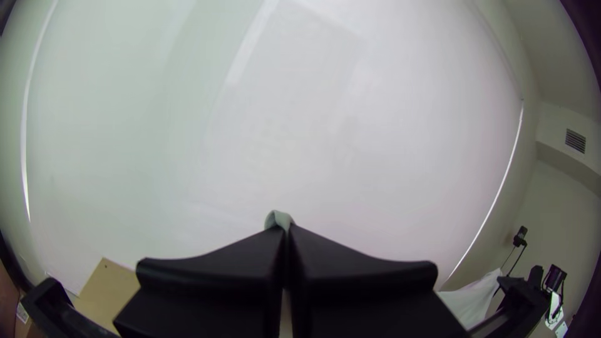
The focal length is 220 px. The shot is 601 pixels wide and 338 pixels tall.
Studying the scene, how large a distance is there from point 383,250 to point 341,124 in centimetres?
39.8

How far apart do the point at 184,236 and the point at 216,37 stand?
0.414m

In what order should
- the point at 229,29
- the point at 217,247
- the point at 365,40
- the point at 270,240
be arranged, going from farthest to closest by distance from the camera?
1. the point at 217,247
2. the point at 365,40
3. the point at 229,29
4. the point at 270,240

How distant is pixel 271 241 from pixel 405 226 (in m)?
0.619

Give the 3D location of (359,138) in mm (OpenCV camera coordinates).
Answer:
(154, -71, 440)

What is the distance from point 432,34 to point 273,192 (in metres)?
0.594

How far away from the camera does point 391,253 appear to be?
58.1cm

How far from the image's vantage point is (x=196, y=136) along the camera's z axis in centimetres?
37.3

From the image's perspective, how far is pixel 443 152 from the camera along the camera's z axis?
51.0 centimetres

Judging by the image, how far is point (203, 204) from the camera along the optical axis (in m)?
0.416

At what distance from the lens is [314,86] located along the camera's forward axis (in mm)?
388

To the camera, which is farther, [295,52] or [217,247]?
[217,247]

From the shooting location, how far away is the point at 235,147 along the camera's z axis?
39.4 centimetres

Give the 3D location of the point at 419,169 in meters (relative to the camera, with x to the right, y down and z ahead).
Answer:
(0.357, -0.005, 0.505)

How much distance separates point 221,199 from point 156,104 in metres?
0.228

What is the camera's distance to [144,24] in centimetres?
27.8

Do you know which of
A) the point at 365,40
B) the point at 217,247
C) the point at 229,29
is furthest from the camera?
the point at 217,247

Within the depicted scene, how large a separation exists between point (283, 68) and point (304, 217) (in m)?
0.312

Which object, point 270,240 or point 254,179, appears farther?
point 254,179

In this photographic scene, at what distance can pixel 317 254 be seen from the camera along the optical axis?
5.6cm

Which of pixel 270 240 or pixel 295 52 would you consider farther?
pixel 295 52

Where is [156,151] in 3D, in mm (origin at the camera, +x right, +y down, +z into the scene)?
(-253, -39, 363)

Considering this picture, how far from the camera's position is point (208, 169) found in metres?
0.396
